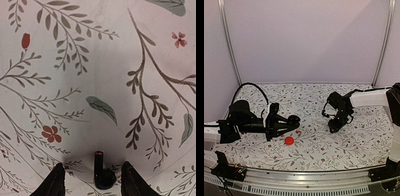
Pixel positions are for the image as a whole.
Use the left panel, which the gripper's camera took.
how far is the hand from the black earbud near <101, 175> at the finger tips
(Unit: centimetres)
Approximately 0.8 cm.

